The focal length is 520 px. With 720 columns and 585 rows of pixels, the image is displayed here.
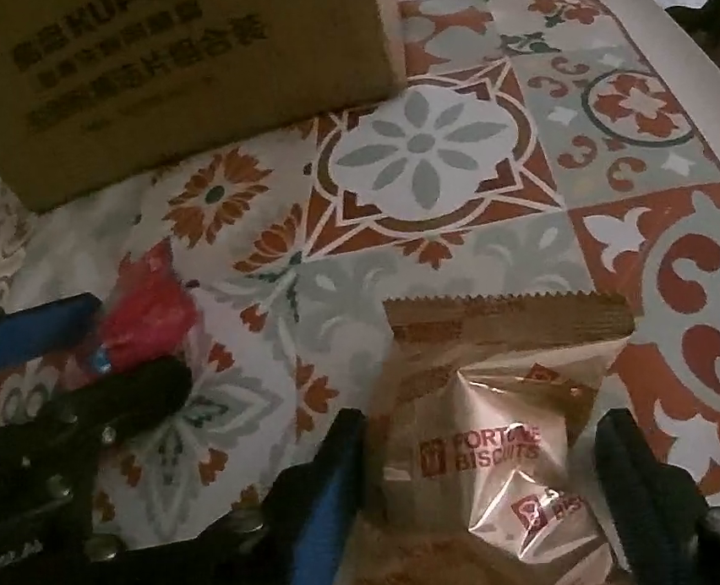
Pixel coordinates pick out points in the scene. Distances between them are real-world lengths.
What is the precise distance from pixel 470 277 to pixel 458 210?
29mm

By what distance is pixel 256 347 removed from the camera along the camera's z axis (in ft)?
0.546

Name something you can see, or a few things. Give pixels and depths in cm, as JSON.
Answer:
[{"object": "patterned tabletop", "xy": [645, 238], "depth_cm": 14.3}]

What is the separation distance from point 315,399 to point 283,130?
0.438ft

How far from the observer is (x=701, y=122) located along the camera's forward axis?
161mm

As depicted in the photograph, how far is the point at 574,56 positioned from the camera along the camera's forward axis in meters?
0.205

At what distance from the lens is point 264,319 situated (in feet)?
0.562

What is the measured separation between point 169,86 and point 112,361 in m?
0.121

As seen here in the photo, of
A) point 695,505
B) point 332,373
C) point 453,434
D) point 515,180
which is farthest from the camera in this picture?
point 515,180

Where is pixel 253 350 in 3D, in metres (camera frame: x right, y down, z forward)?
(-0.035, 0.018, 0.166)

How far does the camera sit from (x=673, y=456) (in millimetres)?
107

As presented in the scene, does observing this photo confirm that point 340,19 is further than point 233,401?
Yes

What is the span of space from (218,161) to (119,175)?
0.063 m

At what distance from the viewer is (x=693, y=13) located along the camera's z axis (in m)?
0.271

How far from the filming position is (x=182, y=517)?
14.1 centimetres

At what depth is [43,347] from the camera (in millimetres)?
169

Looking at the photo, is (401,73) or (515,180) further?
(401,73)

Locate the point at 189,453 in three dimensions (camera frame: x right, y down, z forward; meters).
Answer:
(-0.055, 0.049, 0.152)
